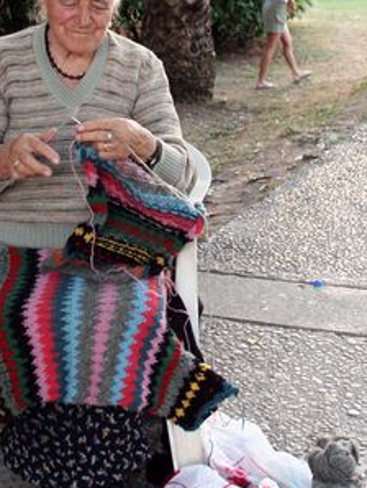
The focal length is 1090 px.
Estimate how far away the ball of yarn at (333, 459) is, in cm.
299.4
